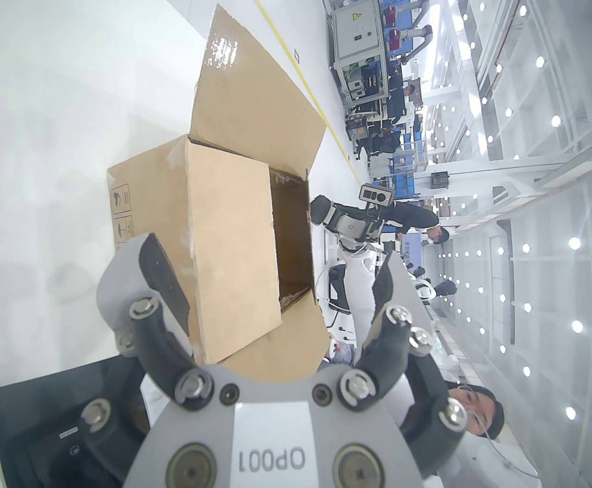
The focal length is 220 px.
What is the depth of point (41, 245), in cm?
22.7
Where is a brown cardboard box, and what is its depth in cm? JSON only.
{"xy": [223, 193], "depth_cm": 24.4}
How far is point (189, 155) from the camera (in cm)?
21.1
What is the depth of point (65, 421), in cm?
48.0
